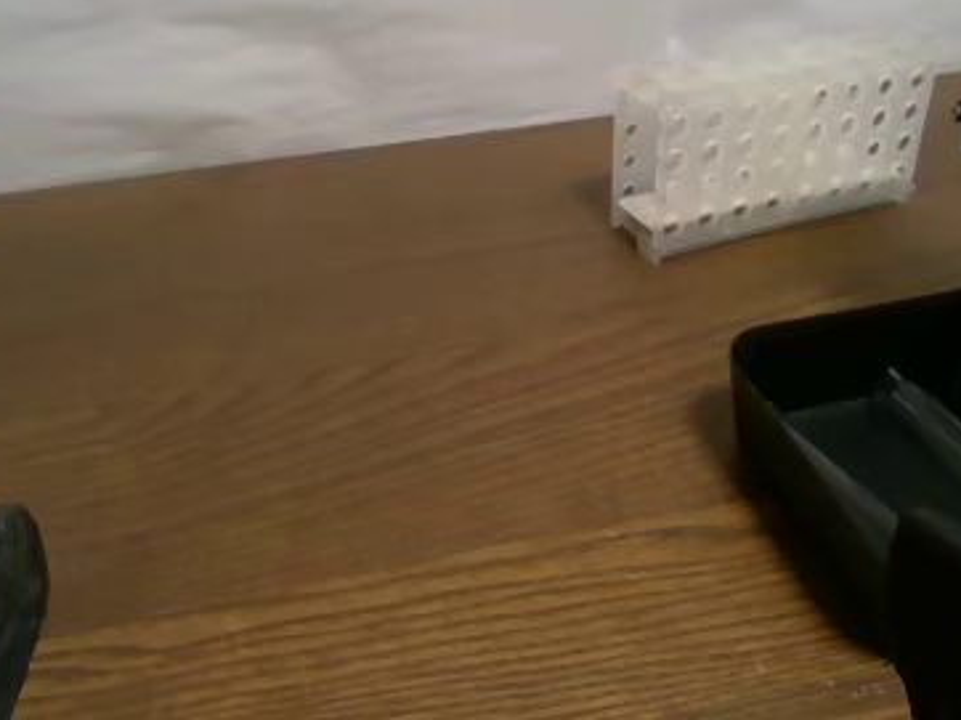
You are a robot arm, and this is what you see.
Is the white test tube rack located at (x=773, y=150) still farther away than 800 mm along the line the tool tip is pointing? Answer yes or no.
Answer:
No.
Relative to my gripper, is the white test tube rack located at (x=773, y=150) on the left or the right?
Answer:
right
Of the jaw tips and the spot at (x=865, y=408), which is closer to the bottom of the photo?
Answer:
The jaw tips.
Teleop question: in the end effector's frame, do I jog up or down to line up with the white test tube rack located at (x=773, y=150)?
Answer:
Down.
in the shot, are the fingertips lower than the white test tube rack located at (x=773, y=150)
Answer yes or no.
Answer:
Yes.
